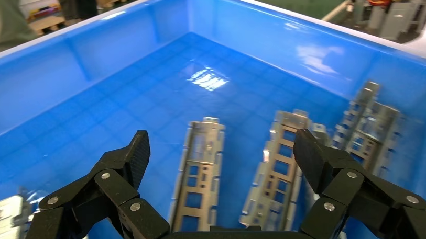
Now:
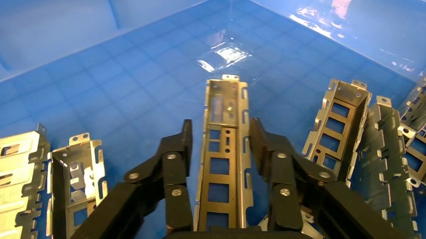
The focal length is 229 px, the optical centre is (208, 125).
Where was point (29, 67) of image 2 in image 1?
[6, 129]
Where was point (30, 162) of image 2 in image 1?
[14, 225]
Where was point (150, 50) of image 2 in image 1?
[120, 99]
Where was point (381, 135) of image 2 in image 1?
hidden
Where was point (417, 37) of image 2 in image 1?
[344, 66]
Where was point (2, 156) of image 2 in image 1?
out of view
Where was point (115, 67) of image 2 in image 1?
[88, 119]
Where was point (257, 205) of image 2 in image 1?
hidden
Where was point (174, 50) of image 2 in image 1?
[141, 96]
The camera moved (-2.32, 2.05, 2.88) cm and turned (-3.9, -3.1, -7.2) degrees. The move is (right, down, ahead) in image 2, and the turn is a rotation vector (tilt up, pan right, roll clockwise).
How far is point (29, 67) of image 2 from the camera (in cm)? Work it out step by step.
Match in image 1: (6, 129)
Lens distortion: small
Corrected for the turn = (6, 129) rotated by (3.9, 3.1, 7.2) degrees = (28, 90)
Shift in y = 90 - 67 = 23 px
Pixels from centre = 90 - 125 = -35 px
Depth = (focal length · move down - pixels from centre · move ahead) / shift = (229 · 2.05 - (-35) · 2.88) / 23 = (469.45 - (-100.8)) / 23 = 570.25 / 23 = 24.8 cm
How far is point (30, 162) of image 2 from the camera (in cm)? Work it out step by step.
Match in image 1: (14, 225)
Lens distortion: small
Corrected for the turn = (14, 225) rotated by (3.9, 3.1, 7.2) degrees = (29, 181)
Shift in y = 181 - 162 = 19 px
Pixels from centre = 181 - 125 = 56 px
Depth = (focal length · move down - pixels from centre · move ahead) / shift = (229 · 2.05 - 56 · 2.88) / 19 = (469.45 - 161.28) / 19 = 308.17 / 19 = 16.2 cm
